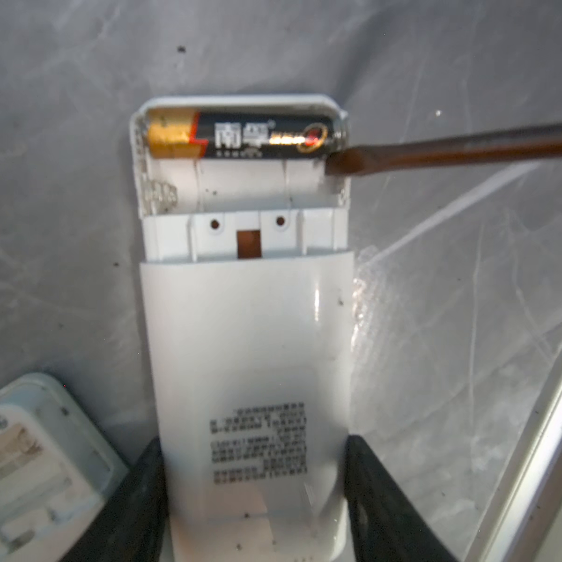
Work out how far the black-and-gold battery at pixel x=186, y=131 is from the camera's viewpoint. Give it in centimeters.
7.2 centimeters from the camera.
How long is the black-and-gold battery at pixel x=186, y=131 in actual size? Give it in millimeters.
45 millimeters, roughly.
